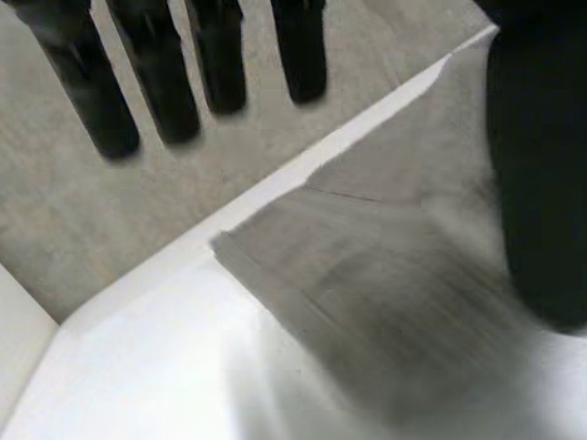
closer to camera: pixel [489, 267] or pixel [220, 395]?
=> pixel [489, 267]
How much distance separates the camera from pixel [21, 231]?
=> 62.5 cm
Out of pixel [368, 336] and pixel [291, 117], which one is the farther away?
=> pixel [291, 117]
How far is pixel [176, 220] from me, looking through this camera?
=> 66.4 cm
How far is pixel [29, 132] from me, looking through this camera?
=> 60.3 cm
